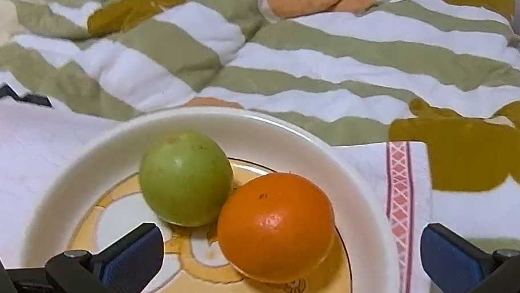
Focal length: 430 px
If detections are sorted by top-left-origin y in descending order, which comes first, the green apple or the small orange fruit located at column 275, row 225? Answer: the small orange fruit
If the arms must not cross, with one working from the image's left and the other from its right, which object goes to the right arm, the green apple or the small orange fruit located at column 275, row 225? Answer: the small orange fruit
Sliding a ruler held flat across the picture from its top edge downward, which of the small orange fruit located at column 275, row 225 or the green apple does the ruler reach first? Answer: the green apple
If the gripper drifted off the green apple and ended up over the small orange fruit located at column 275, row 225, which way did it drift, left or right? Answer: right
